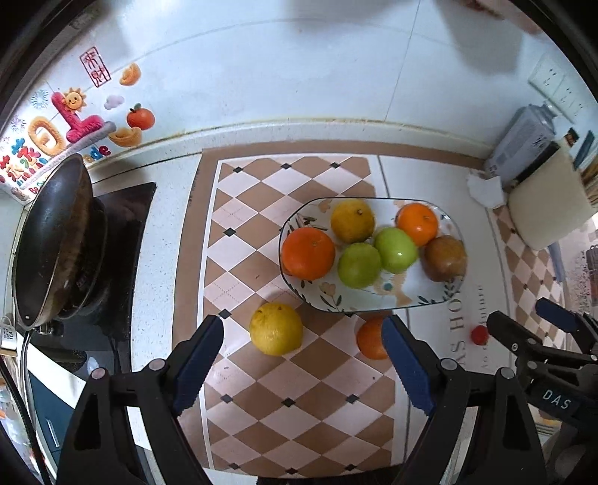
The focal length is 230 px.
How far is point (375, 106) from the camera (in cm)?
31.3
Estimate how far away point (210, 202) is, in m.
0.342
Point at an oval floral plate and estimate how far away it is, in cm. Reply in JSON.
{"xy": [411, 299], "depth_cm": 26.9}
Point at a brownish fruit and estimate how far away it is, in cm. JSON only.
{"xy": [445, 258], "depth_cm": 24.1}
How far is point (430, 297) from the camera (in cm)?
26.7
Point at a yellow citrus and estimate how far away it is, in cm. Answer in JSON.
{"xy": [276, 328], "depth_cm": 22.6}
